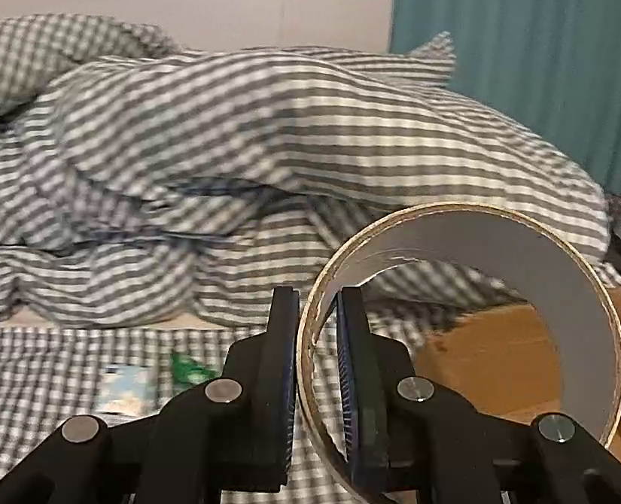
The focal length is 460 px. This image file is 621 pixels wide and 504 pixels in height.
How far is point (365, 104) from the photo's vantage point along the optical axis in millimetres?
419

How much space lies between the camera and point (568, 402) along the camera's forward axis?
11.4 cm

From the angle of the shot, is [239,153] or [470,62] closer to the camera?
[239,153]

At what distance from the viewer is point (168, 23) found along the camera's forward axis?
1.158 metres

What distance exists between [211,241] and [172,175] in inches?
4.29

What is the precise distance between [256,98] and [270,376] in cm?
38.6

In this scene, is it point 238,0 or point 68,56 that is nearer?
point 68,56

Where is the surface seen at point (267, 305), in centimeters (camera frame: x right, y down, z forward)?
(-5.2, 6.6, 56.7)

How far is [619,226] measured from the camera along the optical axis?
1.812 meters

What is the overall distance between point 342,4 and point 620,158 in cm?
159.3

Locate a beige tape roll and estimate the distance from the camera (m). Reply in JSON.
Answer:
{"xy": [580, 271], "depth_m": 0.116}

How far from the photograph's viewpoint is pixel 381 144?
41.3cm

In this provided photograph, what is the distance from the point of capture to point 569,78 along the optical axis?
1.603m

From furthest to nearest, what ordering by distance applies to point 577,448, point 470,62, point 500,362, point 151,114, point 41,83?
point 470,62
point 41,83
point 151,114
point 500,362
point 577,448

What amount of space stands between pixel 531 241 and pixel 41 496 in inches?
5.12

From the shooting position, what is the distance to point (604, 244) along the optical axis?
43.5 centimetres

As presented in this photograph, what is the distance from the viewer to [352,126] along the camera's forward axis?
414 mm

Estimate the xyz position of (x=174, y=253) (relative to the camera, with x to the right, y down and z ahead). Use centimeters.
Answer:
(-16.5, 0.4, 54.9)

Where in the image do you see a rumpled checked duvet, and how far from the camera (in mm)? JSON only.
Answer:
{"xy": [181, 165], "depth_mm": 471}
